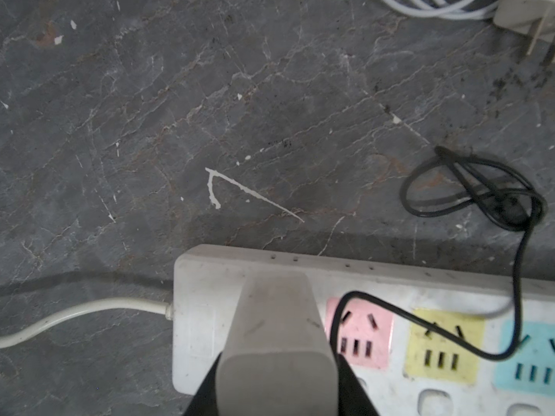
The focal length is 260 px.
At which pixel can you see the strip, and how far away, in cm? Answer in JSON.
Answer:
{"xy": [202, 305], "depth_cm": 14.2}

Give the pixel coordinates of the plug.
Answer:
[275, 325]

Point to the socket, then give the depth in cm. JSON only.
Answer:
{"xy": [359, 333], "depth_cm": 13.0}

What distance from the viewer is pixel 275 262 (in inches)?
5.51

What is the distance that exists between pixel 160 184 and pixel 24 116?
0.108 meters

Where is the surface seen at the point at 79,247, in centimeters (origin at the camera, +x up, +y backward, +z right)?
(-2.6, -18.7, -14.0)

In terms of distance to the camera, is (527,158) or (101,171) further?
(101,171)

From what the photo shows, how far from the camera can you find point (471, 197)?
0.145 m

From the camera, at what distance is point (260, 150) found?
0.162 metres

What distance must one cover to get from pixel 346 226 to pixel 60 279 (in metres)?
0.206

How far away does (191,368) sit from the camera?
0.147 metres

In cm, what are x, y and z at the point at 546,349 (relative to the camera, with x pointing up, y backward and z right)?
(-6.3, -11.7, 12.7)

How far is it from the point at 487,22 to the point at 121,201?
23.9cm

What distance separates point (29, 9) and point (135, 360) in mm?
234

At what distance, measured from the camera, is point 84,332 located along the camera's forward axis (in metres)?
0.192

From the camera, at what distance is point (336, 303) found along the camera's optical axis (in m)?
0.130

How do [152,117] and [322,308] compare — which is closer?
[322,308]

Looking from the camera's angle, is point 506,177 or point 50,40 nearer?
point 506,177

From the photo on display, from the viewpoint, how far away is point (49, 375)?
0.658ft

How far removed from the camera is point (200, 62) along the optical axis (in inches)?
6.44
